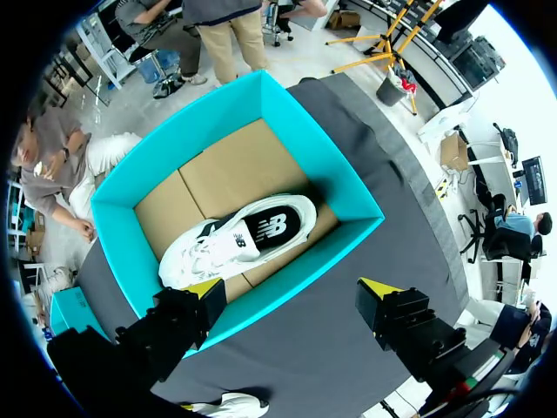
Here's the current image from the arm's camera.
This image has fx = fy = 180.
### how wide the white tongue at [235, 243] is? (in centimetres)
4.3 centimetres

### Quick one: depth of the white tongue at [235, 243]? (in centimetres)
23.1 centimetres

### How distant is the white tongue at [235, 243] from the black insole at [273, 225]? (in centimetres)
7.8 centimetres

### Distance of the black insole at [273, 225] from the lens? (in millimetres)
291 millimetres

